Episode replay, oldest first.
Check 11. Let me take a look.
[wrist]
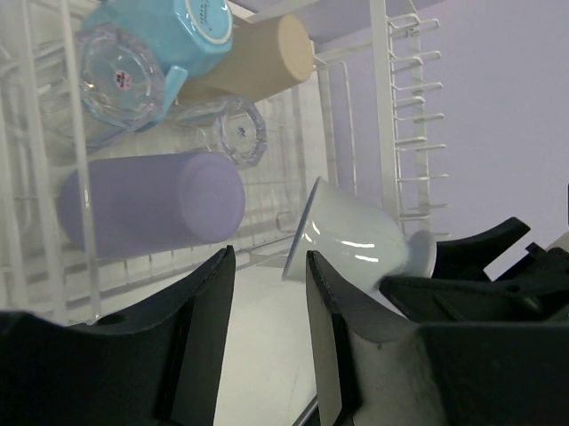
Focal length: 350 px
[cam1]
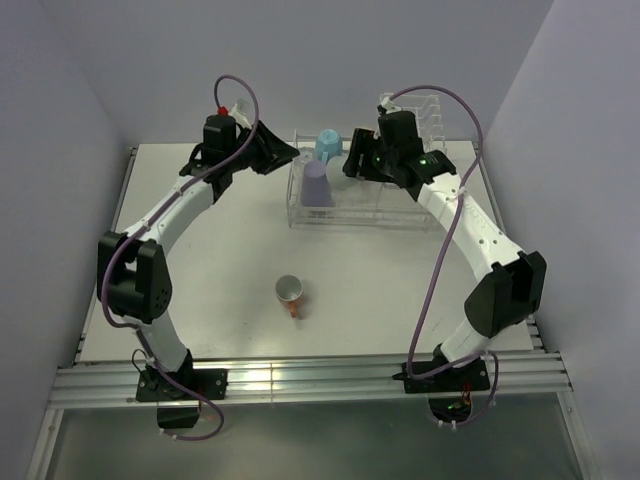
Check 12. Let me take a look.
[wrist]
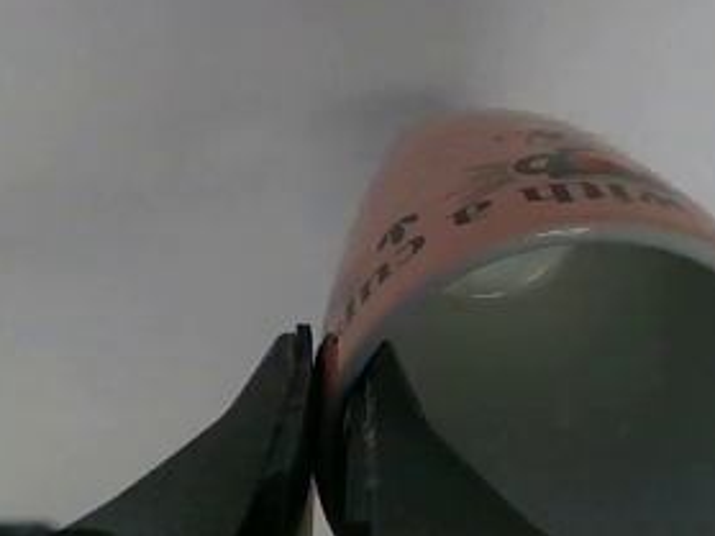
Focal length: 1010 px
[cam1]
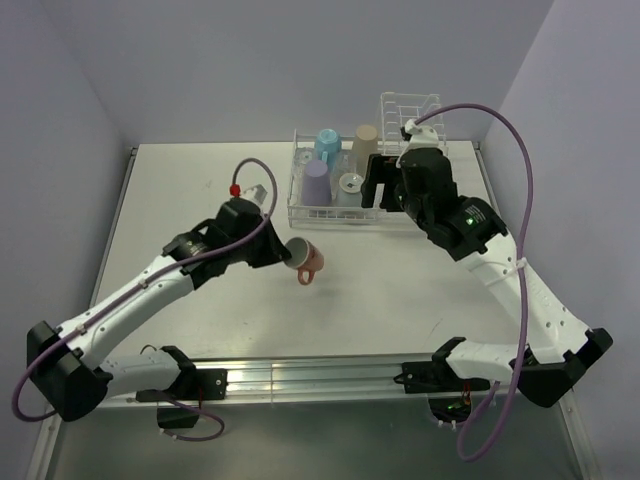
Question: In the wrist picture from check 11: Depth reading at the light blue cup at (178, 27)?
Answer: Roughly 9.4 inches from the viewpoint.

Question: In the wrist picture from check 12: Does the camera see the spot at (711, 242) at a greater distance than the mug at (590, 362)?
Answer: no

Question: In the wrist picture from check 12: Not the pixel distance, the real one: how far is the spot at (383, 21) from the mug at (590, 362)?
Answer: Looks like 4.8 inches.

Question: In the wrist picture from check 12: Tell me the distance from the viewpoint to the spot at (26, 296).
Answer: It's roughly 10.1 inches from the lens.

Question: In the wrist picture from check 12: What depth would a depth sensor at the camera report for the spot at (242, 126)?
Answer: Maybe 10.3 inches.

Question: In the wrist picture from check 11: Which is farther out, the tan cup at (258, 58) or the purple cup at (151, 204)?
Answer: Probably the tan cup.

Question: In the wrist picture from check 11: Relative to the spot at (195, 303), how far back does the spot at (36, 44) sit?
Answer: It's 8.4 inches farther away.

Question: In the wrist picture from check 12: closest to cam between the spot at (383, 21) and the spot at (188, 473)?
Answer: It's the spot at (188, 473).

